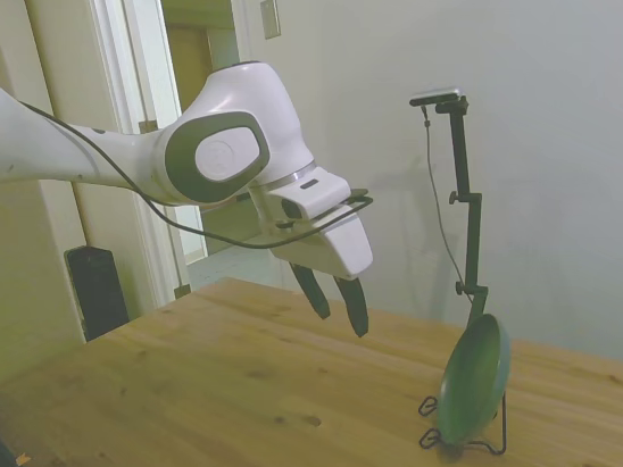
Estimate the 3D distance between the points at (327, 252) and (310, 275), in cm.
12.7
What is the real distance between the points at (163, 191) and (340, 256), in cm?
20.5
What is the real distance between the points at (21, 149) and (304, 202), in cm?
26.9
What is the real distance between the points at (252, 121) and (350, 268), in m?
0.187
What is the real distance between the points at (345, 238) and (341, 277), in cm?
6.6
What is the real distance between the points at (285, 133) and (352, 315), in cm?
23.2
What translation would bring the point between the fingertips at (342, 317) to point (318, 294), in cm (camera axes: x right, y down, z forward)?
-3.0, -2.7, 2.7
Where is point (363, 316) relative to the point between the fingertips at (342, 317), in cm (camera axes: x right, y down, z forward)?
2.0, -1.1, -4.6
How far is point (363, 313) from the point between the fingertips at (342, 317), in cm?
5.4
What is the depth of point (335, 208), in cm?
48.5
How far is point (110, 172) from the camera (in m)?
0.507
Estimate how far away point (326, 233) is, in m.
0.470
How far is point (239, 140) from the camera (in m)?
0.450
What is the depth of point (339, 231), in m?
0.473
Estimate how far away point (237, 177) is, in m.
0.450
